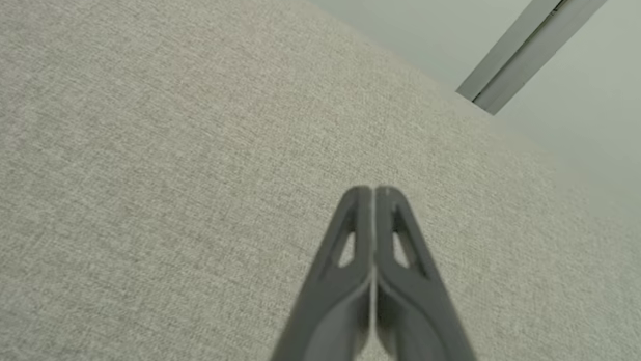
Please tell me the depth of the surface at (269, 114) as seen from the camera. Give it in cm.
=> Maybe 27.1 centimetres.
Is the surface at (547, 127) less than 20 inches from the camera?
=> nope
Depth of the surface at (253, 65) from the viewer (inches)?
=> It's 11.6 inches away.
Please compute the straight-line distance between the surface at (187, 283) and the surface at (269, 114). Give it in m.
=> That's roughly 0.111 metres.
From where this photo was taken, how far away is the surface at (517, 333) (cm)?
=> Approximately 25.2 centimetres.
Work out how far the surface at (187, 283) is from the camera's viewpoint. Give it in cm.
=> Roughly 19.0 centimetres.
